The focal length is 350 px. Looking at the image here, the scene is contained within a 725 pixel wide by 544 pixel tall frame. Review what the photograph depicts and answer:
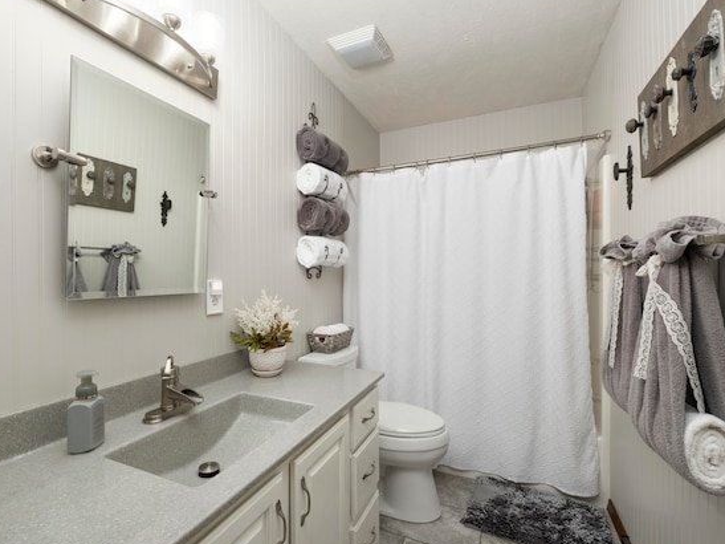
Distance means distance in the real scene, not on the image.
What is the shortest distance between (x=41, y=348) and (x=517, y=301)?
202 centimetres

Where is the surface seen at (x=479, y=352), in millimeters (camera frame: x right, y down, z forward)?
(666, 462, 2069)

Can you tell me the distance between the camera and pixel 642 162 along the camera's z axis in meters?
1.36

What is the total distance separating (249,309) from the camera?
146 cm

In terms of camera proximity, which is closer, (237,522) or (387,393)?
(237,522)

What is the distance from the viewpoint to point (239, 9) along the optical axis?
1.49 m

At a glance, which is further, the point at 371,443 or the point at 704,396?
the point at 371,443

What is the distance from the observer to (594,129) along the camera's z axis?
2.16 metres

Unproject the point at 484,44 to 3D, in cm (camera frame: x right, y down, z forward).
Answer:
(65, -122, 192)

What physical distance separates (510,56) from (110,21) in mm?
1941

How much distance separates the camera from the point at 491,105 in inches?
103

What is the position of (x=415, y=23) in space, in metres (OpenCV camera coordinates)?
(0.26, -1.22, 1.75)

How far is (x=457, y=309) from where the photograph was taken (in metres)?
2.12

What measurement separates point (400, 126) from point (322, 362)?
2.10 metres

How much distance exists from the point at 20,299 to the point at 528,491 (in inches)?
91.8

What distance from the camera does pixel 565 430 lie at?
1908 mm

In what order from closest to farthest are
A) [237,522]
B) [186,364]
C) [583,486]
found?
[237,522], [186,364], [583,486]

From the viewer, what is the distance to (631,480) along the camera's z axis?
152 cm

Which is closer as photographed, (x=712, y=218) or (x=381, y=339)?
(x=712, y=218)

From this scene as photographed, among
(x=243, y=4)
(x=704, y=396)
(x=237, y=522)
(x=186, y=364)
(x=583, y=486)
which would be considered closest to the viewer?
(x=237, y=522)

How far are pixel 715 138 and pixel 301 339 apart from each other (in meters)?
1.70

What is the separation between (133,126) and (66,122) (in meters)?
0.18

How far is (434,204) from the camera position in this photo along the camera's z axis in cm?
220
